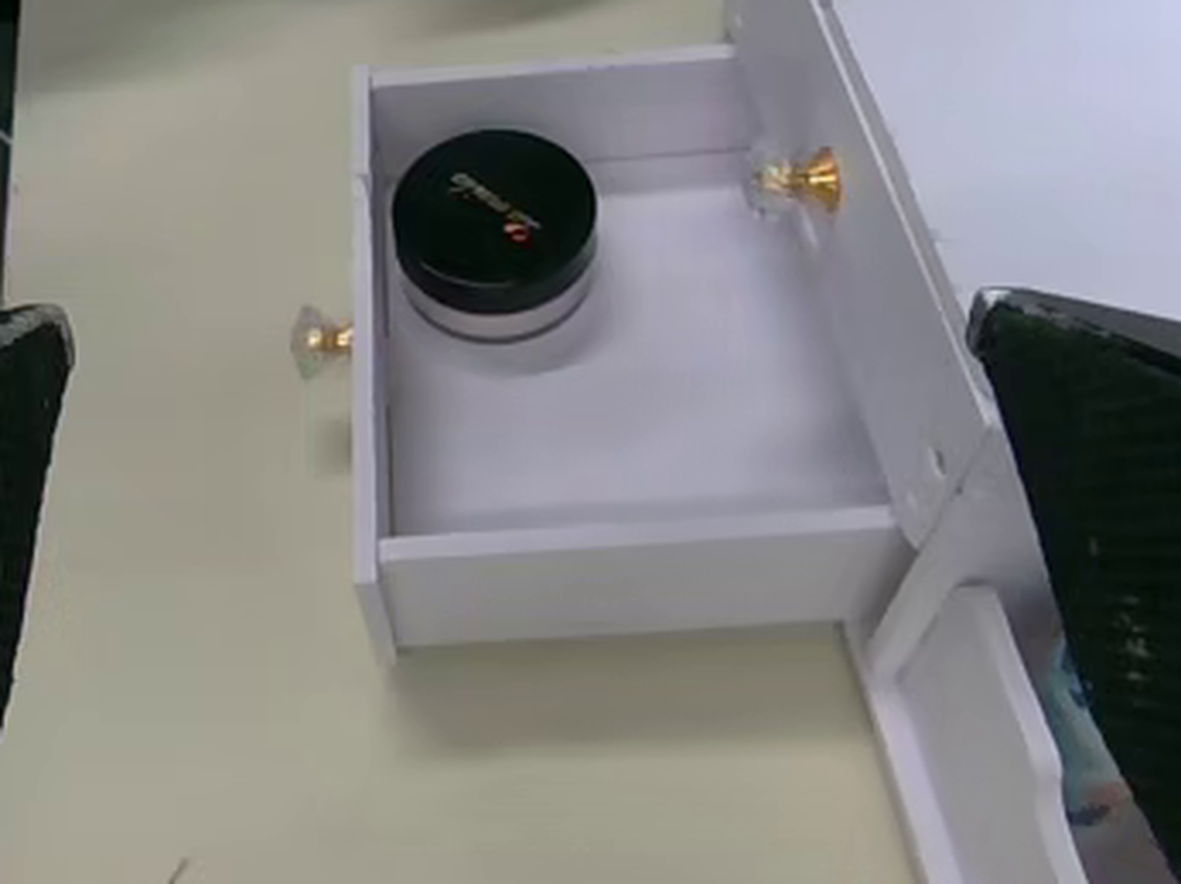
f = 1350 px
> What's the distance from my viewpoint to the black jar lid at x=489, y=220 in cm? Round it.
34
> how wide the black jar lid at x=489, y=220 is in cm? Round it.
5
